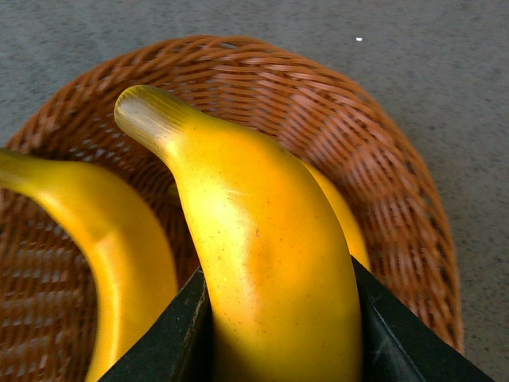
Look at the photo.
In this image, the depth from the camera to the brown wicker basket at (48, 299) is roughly 17.4 centimeters.
